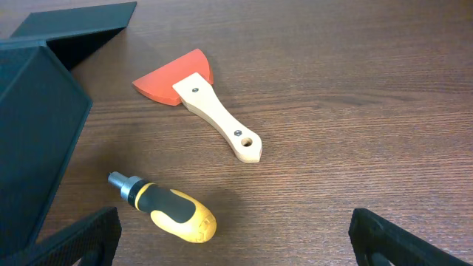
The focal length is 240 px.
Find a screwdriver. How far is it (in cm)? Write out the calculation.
Location: (171, 207)
Edge pixels: (153, 221), (168, 189)
Size in pixels = sqrt((168 - 153)**2 + (221 - 189)**2) = 35 px
Physical size ~ 2.5 cm
Distance = focal length * physical size / size in pixels = 240 * 2.5 / 35 = 17.1 cm
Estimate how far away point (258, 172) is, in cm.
21.7
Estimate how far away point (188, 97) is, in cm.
25.5
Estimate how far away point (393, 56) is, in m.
0.289
